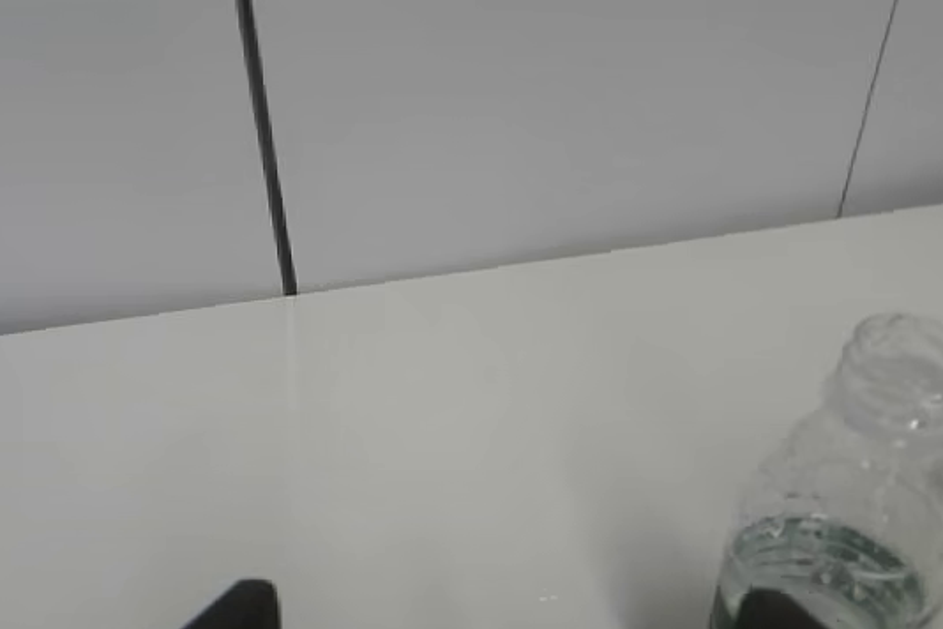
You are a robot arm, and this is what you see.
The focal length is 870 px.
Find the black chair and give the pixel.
I can't find the black chair in this picture.
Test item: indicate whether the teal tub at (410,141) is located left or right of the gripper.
I'd need a view that shows the teal tub, and this one doesn't.
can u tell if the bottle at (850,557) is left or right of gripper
Pretty sure it's right.
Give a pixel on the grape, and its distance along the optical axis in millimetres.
I can't spot any grape.
